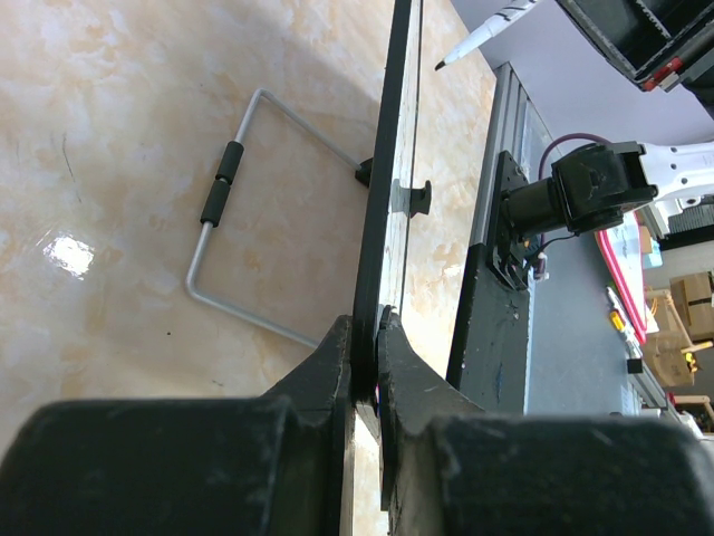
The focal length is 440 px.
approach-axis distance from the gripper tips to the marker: 18.3 centimetres.
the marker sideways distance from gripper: 7.3 centimetres to the right.
